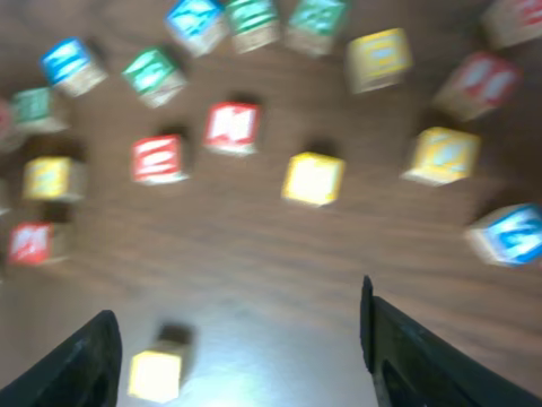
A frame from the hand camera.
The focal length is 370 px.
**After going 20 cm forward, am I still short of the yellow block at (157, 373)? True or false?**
false

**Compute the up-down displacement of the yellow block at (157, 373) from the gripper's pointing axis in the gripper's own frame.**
15.2 cm down

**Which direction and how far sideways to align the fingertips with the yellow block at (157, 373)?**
5.4 cm left

